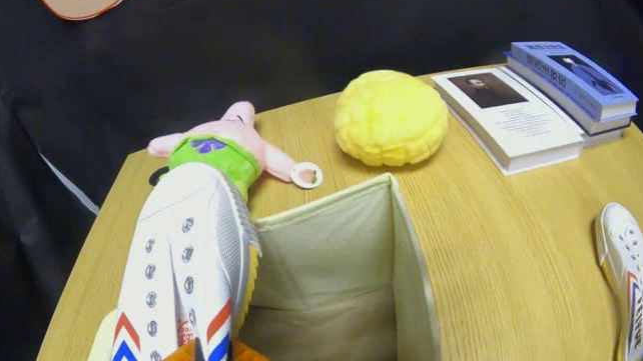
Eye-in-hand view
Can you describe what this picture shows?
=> A white sneaker is held up close beside an open fabric bin on a wooden table, with a pink plush toy, a fluffy yellow ball, stacked books and another sneaker around it.
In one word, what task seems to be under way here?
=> Tidying
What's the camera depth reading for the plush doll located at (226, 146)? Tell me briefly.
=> Close to 412 millimeters.
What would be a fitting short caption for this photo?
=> Shoe held over a storage bin
